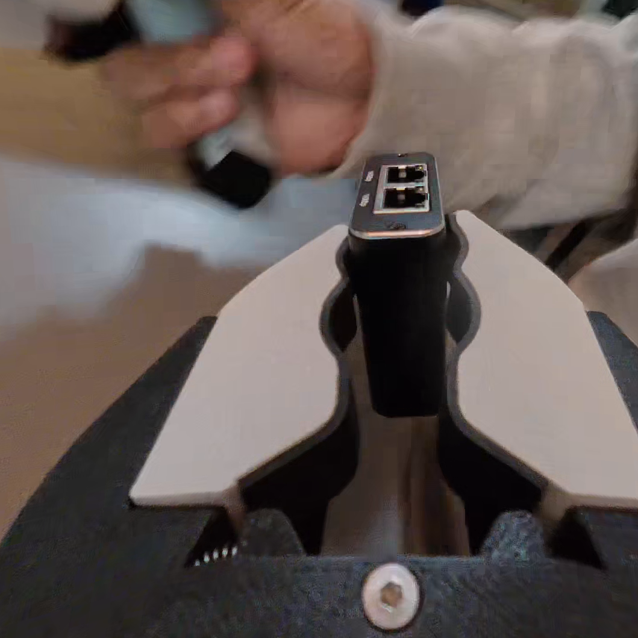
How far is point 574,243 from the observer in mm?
362

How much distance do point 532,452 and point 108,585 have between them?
0.178 feet

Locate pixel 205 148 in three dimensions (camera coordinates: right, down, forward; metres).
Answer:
(-0.041, -0.067, 0.188)

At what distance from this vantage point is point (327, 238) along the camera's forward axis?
118 mm

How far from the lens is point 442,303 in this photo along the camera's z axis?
0.114m

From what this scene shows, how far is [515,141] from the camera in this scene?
0.753ft

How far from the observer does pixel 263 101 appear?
189 millimetres

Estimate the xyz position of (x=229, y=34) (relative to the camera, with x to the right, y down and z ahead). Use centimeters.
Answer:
(-2.9, -9.8, 16.2)

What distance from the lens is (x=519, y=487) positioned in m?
0.064

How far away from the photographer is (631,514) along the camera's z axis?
5.9 centimetres

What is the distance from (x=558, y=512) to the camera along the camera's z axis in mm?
61

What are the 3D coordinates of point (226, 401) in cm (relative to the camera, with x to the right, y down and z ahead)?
(-1.3, 1.2, 8.2)

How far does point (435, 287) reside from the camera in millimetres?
111
